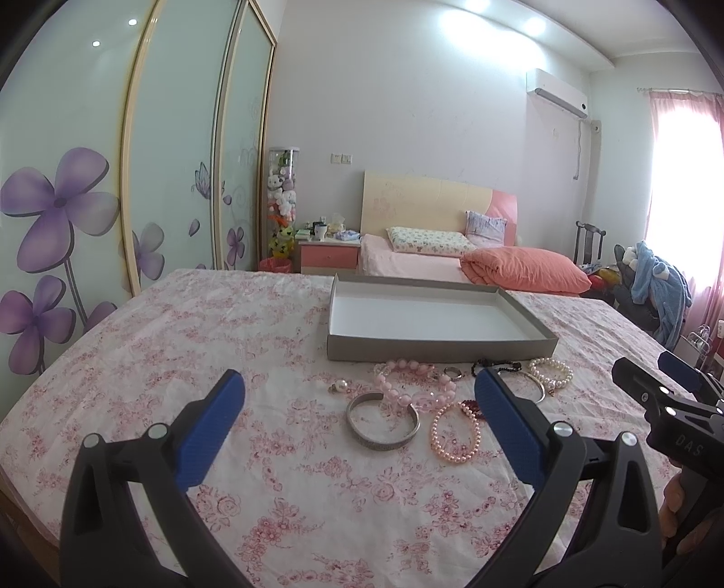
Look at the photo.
From this vantage point, how far off is the spot at pixel (208, 284), in meters?
Answer:
0.48
What is the distance between the camera and the spot at pixel (542, 154), in meters?
Answer:
2.13
How far is the spot at pixel (264, 219) away from the spot at pixel (472, 218), in meters?
Answer:
1.80
From where this photo was taken, how far away is the spot at pixel (572, 344), in meters?
Answer:
0.37
Estimate the distance between the camera and the spot at pixel (472, 218). [meters]
Answer:
2.18
Measure how far the spot at pixel (542, 154) and the spot at pixel (572, 344) are from each other. [meters]
Answer:
2.77
what is distance of the spot at pixel (264, 219) to the camera
[meters]
Answer:
2.26
